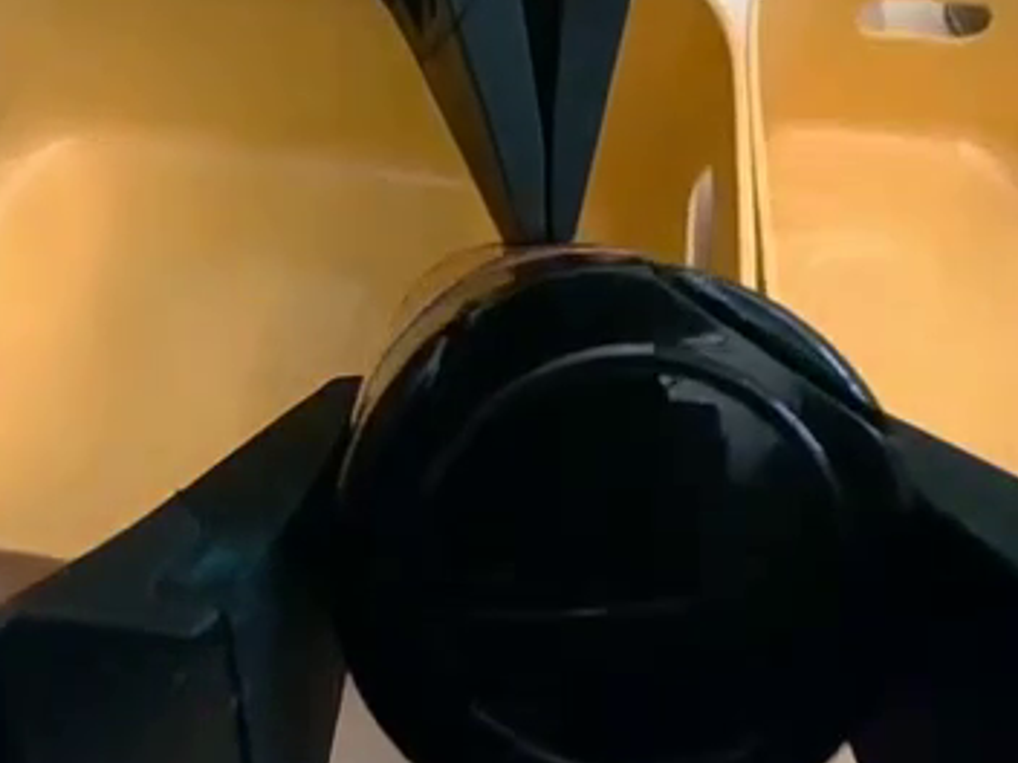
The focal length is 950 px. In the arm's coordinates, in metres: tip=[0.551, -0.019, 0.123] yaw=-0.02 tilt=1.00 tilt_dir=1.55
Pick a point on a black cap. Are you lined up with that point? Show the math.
Black cap: at (614, 504)
Where the gripper would land if lowered straight down: (559, 430)
Gap right in the image ≈ 0.001 m
Gap up in the image ≈ -0.020 m
Image right, in the arm's axes = (cos(yaw), sin(yaw)) = (cos(-0.02), sin(-0.02)) = (1.000, -0.020)
Image up, in the arm's axes = (-sin(yaw), cos(yaw)) = (0.020, 1.000)
Move = gap right · image right + gap up · image up = 0.001 · (1.000, -0.020) + (-0.020) · (0.020, 1.000) = (0.001, -0.020) m
Goal = tip + move = (0.551, -0.019) + (0.001, -0.020) = (0.552, -0.039) m
Length of the move = √(0.001² + (-0.020)²) = 0.02002 m
Lined up (within 0.02 m)? 0.02002 ≥ 0.02, so no
